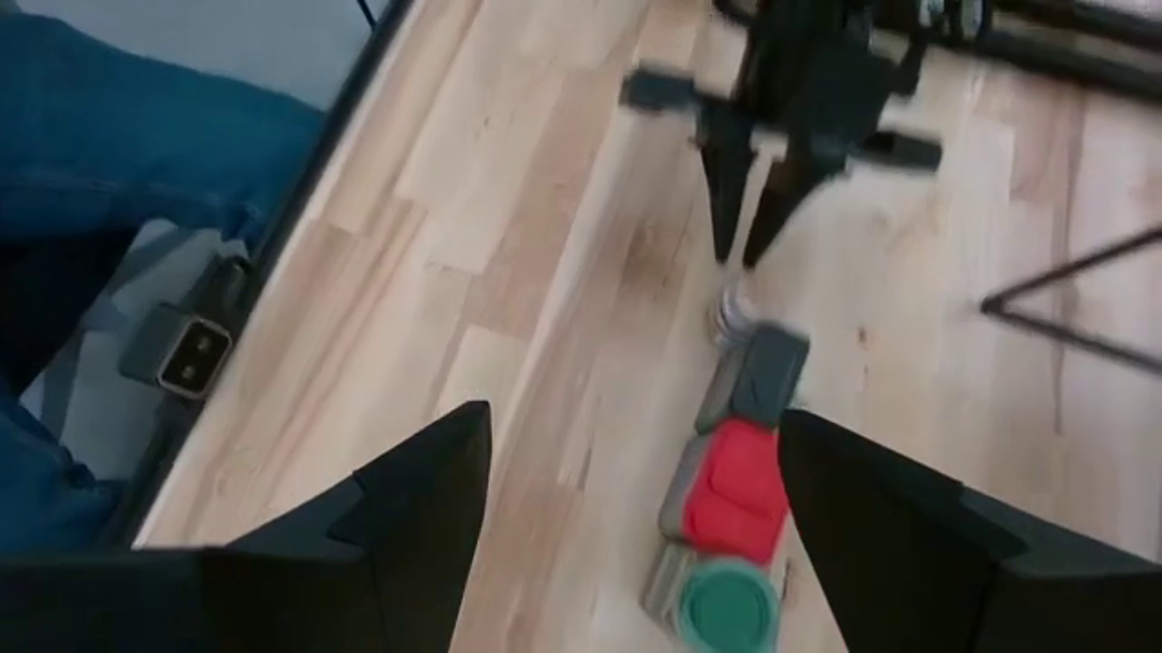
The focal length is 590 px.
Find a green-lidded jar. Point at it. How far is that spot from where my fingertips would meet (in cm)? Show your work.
Where the fingertips would meet: at (640, 431), depth ≈ 10.9 cm
Green-lidded jar: at (728, 606), depth ≈ 25.3 cm
Ahead = object depth - fingertip depth = 25.3 - 10.9 = 14.4 cm
Right of the fingertips ≈ 5.2 cm
Down from the fingertips ≈ 10.1 cm
Distance = √(ahead² + right² + down²) = √(14.4² + 5.2² + 10.1²) = 18.3 cm
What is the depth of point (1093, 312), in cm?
42.0
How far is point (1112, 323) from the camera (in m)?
0.418
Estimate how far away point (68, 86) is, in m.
0.544
